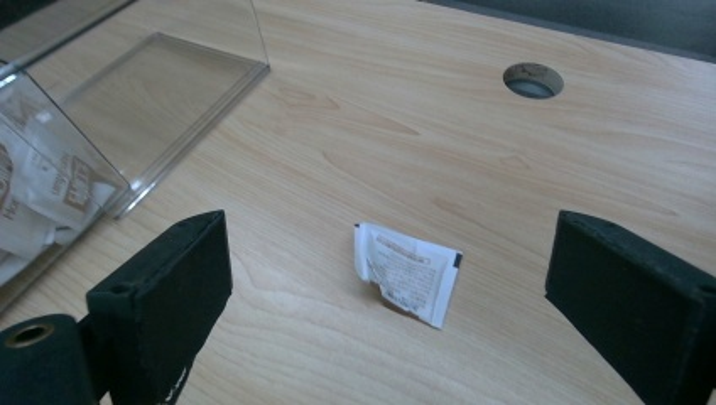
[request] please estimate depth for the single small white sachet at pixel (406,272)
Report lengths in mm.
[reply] Roughly 214 millimeters from the viewpoint.
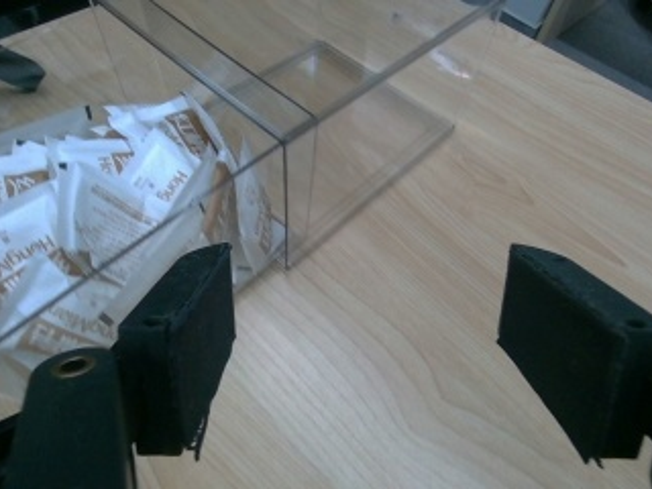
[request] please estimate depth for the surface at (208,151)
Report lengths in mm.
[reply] Roughly 226 millimeters from the viewpoint.
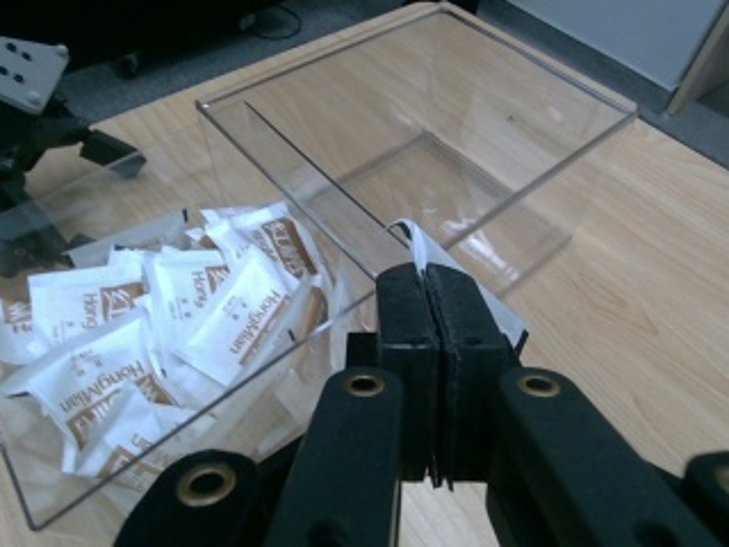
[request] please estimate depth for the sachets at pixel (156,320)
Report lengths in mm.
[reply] Roughly 236 millimeters from the viewpoint.
